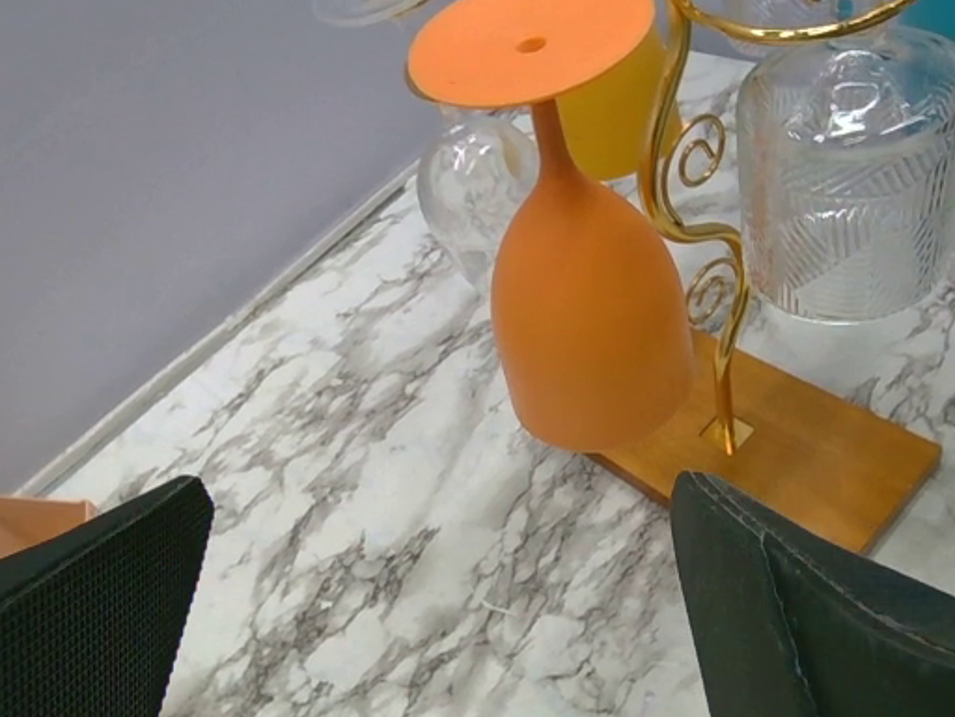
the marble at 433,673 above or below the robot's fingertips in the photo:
Below.
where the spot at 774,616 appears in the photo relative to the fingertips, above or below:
Below.
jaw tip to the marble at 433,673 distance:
38cm.
